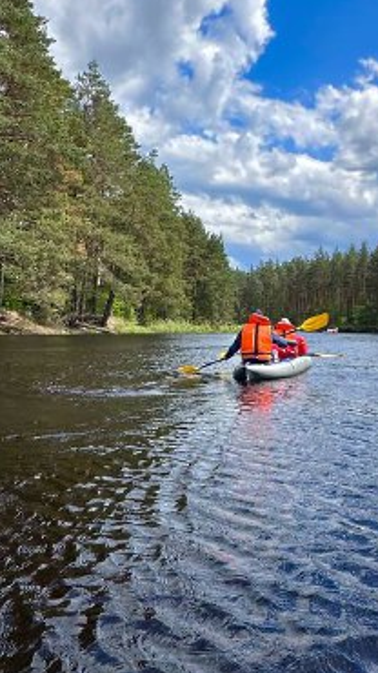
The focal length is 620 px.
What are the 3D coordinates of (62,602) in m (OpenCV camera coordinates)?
(-0.80, 1.71, 4.16)

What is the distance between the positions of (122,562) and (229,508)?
5.21ft

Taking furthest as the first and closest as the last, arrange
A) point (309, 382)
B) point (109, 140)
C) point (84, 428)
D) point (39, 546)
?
point (109, 140) > point (309, 382) > point (84, 428) > point (39, 546)

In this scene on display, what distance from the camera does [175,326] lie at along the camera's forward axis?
57.6 m

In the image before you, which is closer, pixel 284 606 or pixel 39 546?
pixel 284 606

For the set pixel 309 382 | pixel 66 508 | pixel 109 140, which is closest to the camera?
pixel 66 508

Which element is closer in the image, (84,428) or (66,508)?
(66,508)

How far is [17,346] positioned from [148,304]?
32.6 meters

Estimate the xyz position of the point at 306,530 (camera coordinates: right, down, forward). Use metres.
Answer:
(1.05, 1.71, 5.53)

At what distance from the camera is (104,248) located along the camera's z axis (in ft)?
129

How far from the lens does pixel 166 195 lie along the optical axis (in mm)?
59651

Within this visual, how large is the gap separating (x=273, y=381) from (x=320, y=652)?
1253 cm

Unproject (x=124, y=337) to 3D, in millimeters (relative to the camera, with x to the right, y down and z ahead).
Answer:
(-3674, -15, 36719)

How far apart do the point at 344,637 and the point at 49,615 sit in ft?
5.96

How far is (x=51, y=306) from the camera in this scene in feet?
111

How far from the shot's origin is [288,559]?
491cm

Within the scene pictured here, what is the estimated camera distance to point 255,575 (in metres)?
4.63

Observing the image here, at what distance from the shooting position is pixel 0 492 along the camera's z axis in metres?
6.32

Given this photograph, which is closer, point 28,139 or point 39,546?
point 39,546

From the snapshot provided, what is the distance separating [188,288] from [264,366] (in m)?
54.0

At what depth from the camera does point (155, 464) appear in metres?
7.63

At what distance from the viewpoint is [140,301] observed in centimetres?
5158

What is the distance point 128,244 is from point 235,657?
38149 mm
